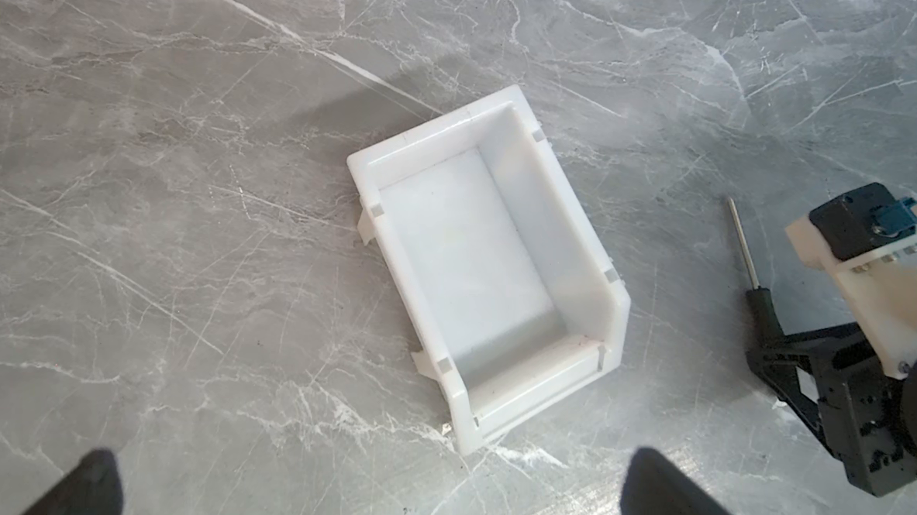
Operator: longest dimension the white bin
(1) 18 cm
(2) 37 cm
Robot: 1
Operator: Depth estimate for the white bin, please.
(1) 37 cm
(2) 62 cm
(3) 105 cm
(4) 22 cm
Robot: 1
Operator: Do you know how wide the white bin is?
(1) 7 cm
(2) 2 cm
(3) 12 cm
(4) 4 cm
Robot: 3
